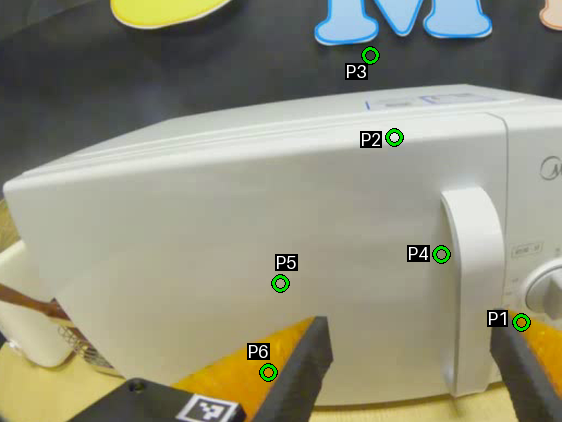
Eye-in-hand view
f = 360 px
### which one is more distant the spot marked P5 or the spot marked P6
The spot marked P5.

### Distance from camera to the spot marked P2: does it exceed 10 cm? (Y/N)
Y.

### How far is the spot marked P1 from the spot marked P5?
12.3 cm.

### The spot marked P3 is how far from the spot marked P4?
51.5 cm.

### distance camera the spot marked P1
11.3 cm.

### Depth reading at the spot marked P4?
16.6 cm.

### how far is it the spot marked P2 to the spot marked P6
12.2 cm.

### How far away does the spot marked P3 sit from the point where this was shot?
54.6 cm.

